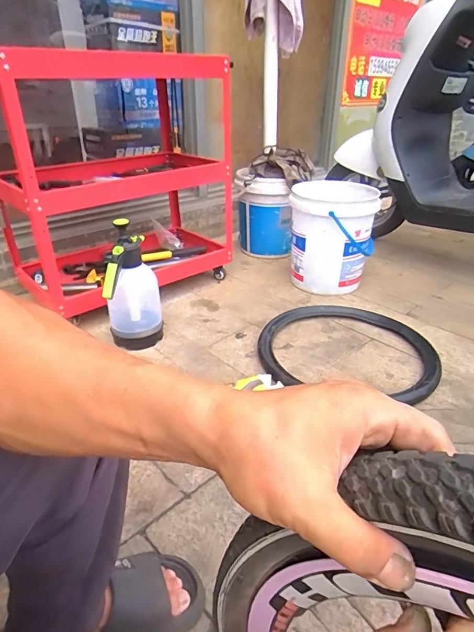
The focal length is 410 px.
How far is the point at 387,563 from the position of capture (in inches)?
6.76

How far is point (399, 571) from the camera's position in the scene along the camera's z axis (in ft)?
0.564

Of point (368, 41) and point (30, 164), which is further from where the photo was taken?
point (368, 41)

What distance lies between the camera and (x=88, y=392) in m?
0.233

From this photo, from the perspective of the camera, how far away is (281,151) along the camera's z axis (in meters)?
1.511

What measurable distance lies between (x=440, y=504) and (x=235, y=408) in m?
0.094

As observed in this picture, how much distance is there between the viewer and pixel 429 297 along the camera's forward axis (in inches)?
54.96

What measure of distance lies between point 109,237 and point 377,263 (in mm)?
1034

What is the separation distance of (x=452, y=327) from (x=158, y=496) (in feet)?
3.250

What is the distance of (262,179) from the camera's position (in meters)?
1.487

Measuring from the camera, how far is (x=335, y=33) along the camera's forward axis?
1916 millimetres

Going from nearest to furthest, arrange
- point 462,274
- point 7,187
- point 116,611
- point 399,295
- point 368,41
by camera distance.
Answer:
point 116,611, point 7,187, point 399,295, point 462,274, point 368,41

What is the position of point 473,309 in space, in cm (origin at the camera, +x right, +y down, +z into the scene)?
(76.1, -1.9, 133.4)

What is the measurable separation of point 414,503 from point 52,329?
0.730 ft

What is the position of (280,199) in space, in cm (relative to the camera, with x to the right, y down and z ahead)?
(15.8, -42.4, 150.1)

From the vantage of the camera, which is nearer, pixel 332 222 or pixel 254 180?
pixel 332 222

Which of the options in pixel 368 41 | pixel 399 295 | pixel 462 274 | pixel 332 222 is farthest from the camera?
pixel 368 41

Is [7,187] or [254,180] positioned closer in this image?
[7,187]

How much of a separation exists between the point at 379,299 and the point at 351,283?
0.107m

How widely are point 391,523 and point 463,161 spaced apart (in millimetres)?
2274

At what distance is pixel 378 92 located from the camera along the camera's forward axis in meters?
2.411

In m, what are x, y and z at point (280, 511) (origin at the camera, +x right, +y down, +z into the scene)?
(0.019, 0.084, 0.177)

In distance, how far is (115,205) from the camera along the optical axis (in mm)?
1502
